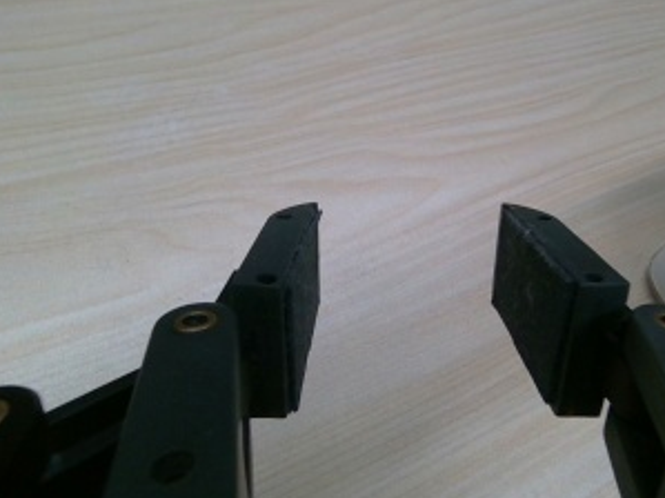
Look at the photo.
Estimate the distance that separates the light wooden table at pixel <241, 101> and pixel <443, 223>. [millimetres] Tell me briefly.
That's roughly 109 mm.
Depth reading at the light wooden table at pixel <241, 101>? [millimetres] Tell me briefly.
228 mm or so.
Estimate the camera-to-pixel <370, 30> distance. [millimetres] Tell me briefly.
It's roughly 269 mm from the lens.
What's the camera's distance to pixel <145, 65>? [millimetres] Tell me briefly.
Pixel <145, 65> sits about 232 mm away.
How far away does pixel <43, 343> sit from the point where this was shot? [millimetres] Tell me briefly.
I'd estimate 161 mm.
